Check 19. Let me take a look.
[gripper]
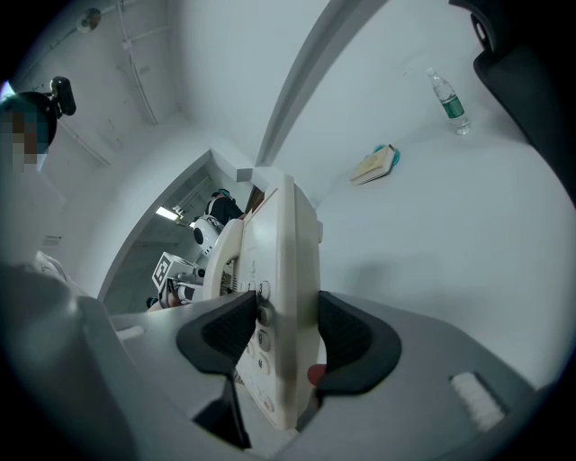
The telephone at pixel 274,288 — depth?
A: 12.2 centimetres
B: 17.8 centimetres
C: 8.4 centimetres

C

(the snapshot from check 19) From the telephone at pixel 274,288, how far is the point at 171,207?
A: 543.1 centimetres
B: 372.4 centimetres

B

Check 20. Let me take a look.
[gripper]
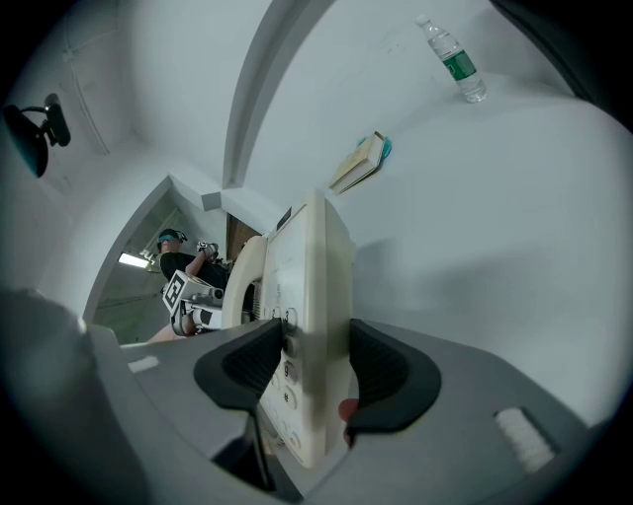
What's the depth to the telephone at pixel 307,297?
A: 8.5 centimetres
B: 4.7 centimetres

A

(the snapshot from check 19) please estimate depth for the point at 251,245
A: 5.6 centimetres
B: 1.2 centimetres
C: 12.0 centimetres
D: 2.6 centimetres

C

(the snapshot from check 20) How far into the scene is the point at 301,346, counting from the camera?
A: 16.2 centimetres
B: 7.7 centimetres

B

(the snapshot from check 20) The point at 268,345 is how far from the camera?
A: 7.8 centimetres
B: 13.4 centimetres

A

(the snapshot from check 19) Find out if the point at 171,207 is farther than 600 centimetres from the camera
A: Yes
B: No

B

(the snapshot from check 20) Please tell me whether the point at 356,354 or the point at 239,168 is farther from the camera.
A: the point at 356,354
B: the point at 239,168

B

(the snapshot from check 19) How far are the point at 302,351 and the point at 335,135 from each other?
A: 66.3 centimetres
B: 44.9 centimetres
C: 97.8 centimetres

C

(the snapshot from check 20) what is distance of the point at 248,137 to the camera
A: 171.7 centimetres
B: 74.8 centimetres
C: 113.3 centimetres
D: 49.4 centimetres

B

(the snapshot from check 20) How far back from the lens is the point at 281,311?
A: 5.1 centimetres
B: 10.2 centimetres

B

